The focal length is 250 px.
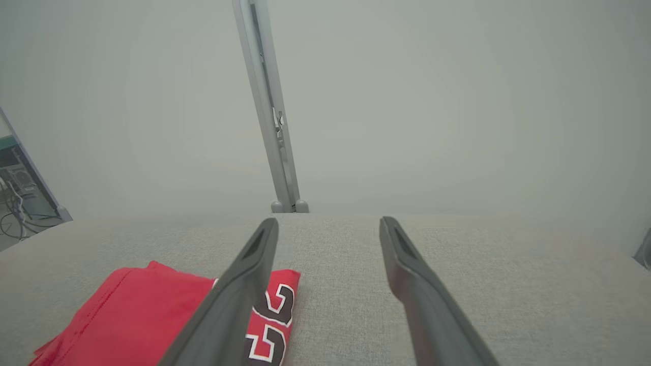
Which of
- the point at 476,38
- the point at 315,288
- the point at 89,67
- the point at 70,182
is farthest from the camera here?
the point at 70,182

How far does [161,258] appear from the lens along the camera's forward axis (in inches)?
13.61

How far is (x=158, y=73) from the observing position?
654 millimetres

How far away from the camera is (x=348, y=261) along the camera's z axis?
0.306 m

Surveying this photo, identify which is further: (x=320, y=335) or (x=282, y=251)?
(x=282, y=251)

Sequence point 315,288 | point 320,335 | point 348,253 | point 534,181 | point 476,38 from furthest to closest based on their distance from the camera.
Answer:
point 534,181, point 476,38, point 348,253, point 315,288, point 320,335

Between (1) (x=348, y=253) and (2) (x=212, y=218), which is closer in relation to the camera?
(1) (x=348, y=253)

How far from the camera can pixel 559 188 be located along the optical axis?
0.586 m

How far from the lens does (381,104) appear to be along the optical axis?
595 mm

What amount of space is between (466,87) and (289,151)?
453 millimetres

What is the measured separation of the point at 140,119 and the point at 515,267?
3.084 ft

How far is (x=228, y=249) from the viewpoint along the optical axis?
354 millimetres

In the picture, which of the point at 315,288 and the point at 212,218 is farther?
the point at 212,218

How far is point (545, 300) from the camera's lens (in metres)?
0.233

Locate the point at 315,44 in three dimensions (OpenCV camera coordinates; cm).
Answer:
(-2.3, -36.4, 56.7)

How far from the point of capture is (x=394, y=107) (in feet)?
1.935

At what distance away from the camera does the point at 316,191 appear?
2.454 ft

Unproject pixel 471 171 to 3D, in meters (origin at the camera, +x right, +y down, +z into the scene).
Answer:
(0.364, -0.080, 0.618)

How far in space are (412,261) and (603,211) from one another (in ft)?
2.705

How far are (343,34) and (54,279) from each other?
26.32 inches

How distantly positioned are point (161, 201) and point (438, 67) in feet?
3.031

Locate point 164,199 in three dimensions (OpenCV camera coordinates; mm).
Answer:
(-553, -15, 858)

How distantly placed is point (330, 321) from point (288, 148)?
0.549 m
